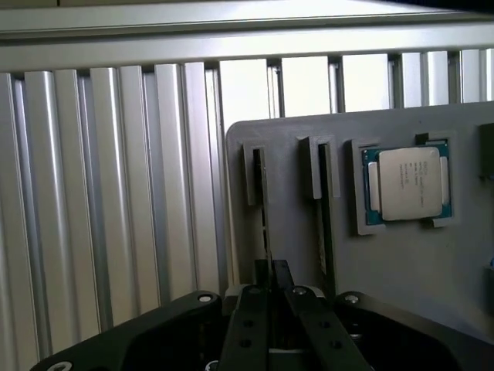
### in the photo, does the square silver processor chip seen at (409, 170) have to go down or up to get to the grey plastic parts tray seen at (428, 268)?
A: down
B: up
A

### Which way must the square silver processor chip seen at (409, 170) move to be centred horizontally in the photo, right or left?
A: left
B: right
A

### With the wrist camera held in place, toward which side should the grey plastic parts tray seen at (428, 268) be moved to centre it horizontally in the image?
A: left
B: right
A

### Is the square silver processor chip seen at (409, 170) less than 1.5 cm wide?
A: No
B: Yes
A

